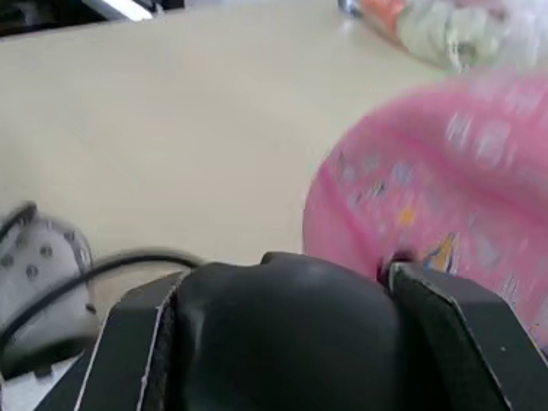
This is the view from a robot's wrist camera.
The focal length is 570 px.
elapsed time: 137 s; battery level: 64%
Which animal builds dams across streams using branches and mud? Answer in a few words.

The beaver

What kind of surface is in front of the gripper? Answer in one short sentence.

It is a plain, pale cream surface.

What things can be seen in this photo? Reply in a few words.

Black gripper, pink printed item, cable, spotted item, clear plastic wrapping

Could you figure out which of pixel <87, 317> and pixel <508, 63> is farther away?

Pixel <508, 63>.

Depth of the point located at <281, 403> from the viewer? (Unit: cm)

6.6 centimeters.

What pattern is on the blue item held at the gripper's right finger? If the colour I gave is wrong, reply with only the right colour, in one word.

Pink

Judging from the image, how far is pixel <37, 327> from the point located at <281, 403>? (Unit: cm)

19.0 centimeters.

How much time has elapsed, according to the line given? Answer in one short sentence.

The elapsed time is 137 seconds.

